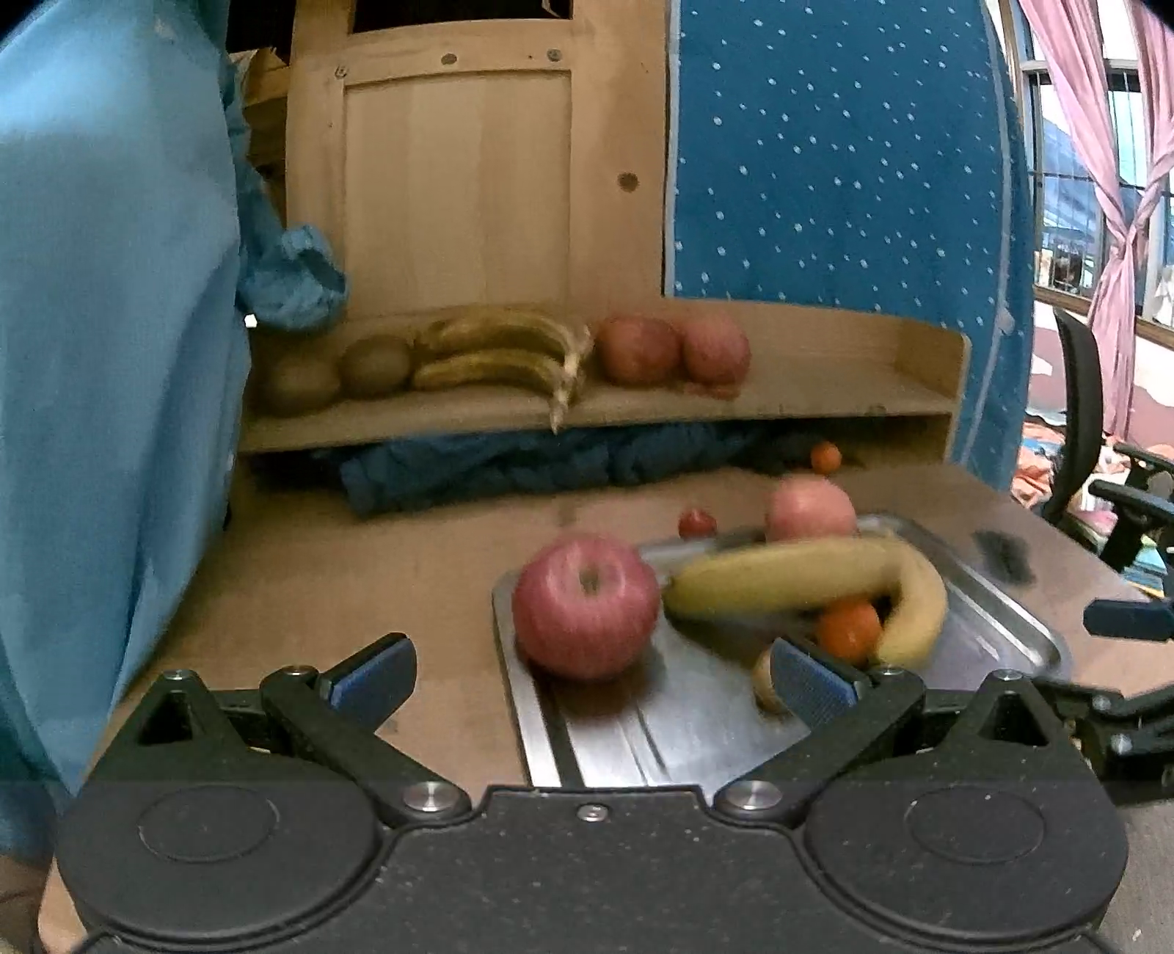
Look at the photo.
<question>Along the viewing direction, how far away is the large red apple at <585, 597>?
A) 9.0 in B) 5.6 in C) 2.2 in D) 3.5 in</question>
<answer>A</answer>
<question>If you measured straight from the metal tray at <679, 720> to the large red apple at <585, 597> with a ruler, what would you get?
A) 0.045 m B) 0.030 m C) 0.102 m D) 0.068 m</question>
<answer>D</answer>
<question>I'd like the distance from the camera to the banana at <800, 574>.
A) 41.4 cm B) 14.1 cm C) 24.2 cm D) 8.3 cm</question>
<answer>C</answer>
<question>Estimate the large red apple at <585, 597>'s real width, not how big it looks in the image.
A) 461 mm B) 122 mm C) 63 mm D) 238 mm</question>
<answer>C</answer>
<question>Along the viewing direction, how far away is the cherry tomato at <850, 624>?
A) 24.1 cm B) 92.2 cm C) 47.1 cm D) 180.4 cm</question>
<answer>A</answer>
